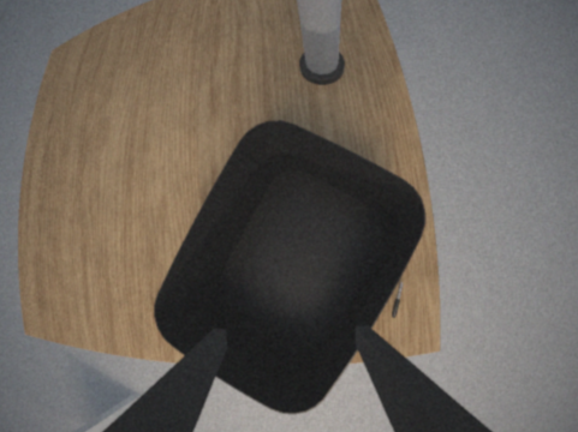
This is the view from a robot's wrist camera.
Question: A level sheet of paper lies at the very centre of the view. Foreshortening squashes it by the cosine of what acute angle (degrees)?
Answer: 10 degrees

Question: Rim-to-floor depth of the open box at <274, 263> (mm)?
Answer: 198 millimeters

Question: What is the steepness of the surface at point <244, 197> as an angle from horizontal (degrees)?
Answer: 90 degrees

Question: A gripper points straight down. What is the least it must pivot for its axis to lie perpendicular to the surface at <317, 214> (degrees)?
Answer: 0 degrees

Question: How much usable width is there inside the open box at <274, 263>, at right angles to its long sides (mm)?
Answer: 222 millimeters

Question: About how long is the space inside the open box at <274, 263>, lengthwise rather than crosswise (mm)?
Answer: 290 millimeters

